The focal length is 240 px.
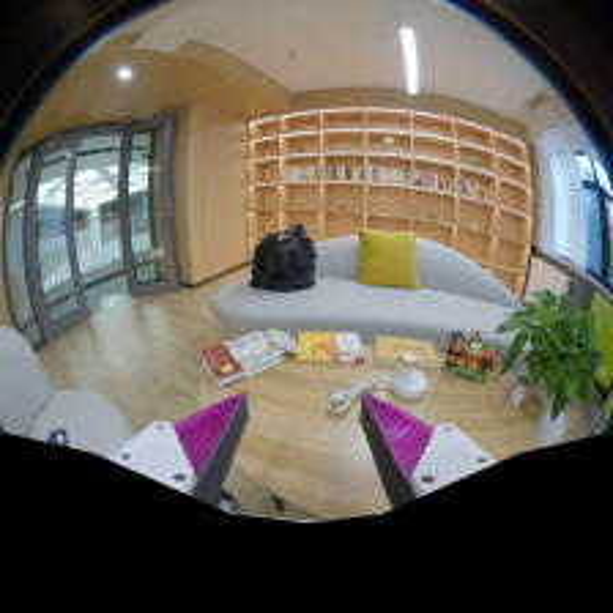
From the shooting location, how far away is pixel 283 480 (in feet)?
1.145

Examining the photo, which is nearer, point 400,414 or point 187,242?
point 400,414

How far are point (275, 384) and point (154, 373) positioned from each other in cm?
105.8

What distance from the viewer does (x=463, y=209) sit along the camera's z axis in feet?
7.524

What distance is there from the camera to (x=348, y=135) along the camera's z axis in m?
2.366

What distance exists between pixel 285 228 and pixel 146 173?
2.017 meters

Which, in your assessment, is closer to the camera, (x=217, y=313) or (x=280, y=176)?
(x=217, y=313)

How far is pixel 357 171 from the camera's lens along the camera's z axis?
256.3cm

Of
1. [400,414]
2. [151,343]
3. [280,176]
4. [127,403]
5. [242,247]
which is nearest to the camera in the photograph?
[400,414]

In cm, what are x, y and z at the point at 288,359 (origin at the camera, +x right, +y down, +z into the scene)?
(-5.3, 16.0, 69.4)

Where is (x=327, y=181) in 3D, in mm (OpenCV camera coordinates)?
(244, -1496, 2624)

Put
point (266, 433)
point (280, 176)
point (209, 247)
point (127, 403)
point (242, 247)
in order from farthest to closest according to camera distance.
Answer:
1. point (242, 247)
2. point (280, 176)
3. point (209, 247)
4. point (127, 403)
5. point (266, 433)

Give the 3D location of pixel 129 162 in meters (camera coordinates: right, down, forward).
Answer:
(-1.935, -1.561, 1.663)

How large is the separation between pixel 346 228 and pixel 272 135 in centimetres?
160.6

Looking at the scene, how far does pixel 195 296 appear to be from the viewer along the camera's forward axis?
228.2 cm

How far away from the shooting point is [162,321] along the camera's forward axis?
5.880 feet

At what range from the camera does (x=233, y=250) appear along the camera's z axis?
2.974 meters

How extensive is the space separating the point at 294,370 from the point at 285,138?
3008 millimetres

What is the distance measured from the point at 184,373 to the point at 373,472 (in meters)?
1.235

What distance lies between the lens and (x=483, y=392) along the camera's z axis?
515mm

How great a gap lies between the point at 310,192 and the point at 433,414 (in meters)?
3.042

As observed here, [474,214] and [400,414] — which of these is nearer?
[400,414]

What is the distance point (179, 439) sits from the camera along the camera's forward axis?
86 mm
